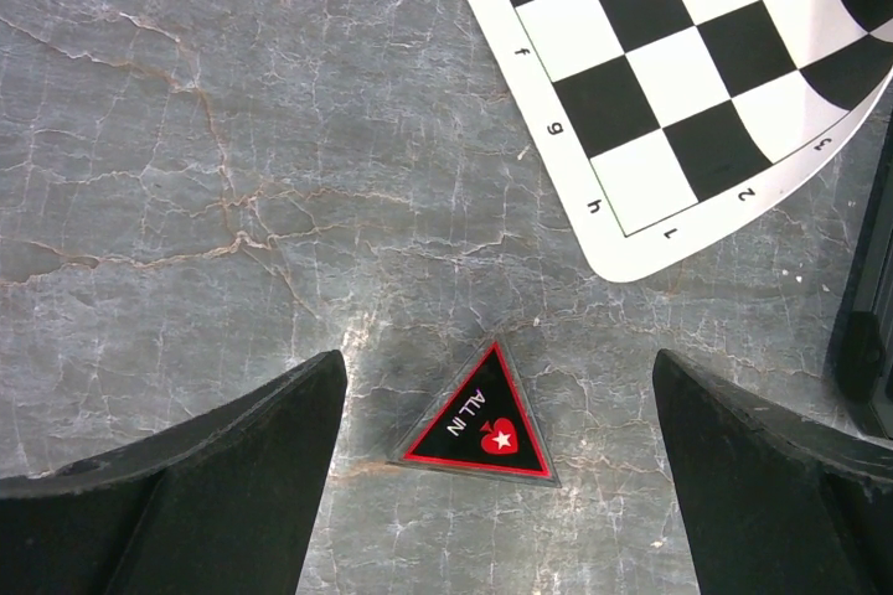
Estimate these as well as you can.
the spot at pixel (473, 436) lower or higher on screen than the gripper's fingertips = lower
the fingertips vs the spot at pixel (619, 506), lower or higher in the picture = higher
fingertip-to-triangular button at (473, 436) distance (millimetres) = 73
